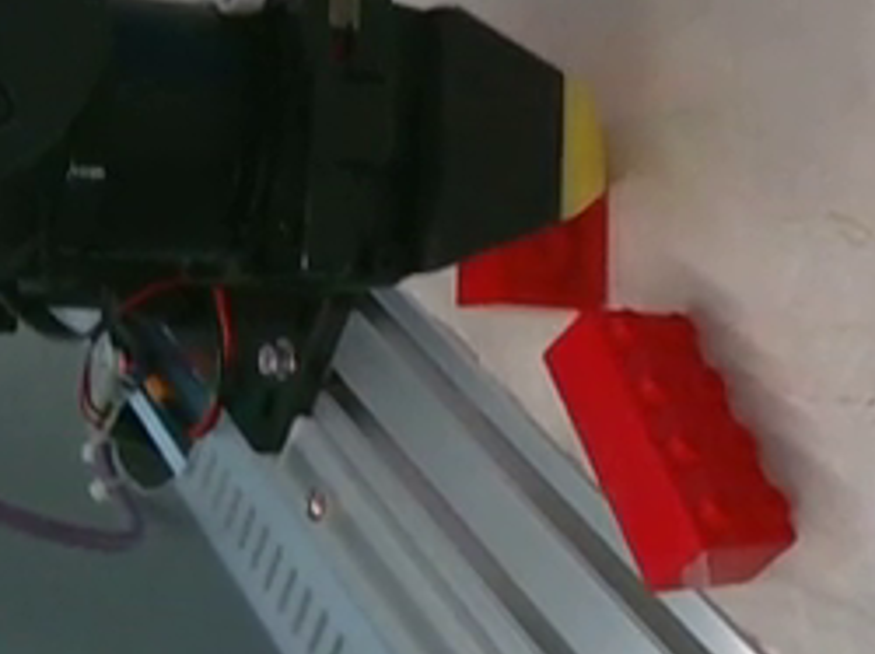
Judging from the image, the red lego seen at <701, 512> is about 0.065 metres long.
The estimated width of the red lego seen at <701, 512> is 0.033 metres.
Measured from the camera, the red lego seen at <701, 512> is 0.288 metres away.
